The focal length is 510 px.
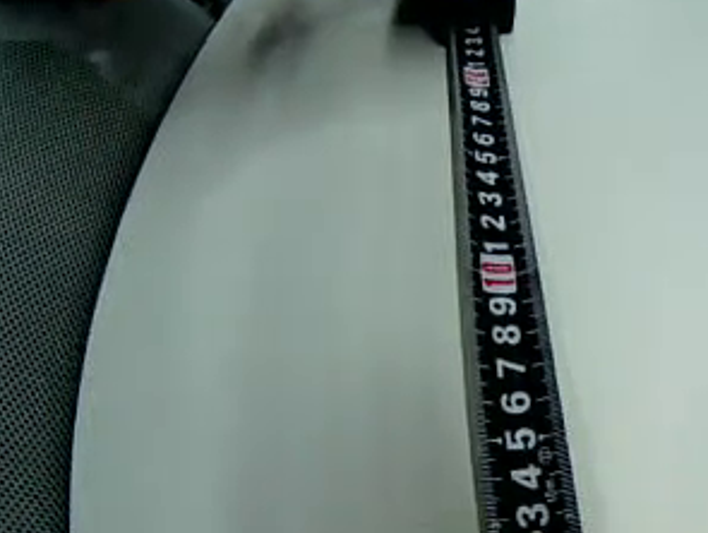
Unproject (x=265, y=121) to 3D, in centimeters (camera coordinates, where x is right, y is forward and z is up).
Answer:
(-5.0, 25.7, 7.5)

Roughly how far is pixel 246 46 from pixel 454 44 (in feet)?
0.553

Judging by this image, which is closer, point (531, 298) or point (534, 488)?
point (534, 488)

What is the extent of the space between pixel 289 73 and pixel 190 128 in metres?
0.066

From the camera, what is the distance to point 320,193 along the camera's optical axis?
209 mm

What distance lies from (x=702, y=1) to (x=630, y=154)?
0.443ft

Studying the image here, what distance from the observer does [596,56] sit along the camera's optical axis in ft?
0.645

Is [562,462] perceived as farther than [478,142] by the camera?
No

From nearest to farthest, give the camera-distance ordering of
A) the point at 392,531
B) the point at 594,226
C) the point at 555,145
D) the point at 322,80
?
the point at 392,531 < the point at 594,226 < the point at 555,145 < the point at 322,80

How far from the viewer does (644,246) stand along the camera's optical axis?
5.58 inches

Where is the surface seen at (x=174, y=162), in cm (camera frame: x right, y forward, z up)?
(-10.6, 27.7, 6.1)

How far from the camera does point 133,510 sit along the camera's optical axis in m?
0.174

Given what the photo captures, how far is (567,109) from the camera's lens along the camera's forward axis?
0.604 ft

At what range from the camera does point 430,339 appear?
0.507 feet

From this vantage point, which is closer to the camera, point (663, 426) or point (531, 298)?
point (663, 426)

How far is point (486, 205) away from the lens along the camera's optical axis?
161 mm

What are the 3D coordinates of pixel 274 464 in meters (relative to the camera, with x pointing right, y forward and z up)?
(-0.029, 0.156, -0.061)

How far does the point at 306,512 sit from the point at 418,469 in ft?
0.129

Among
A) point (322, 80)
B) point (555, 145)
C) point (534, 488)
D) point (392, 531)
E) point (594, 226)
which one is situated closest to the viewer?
point (534, 488)

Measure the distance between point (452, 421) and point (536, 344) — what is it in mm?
33

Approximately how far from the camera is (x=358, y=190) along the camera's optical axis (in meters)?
0.200

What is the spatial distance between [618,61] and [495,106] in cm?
6.4

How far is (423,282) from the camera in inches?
6.55
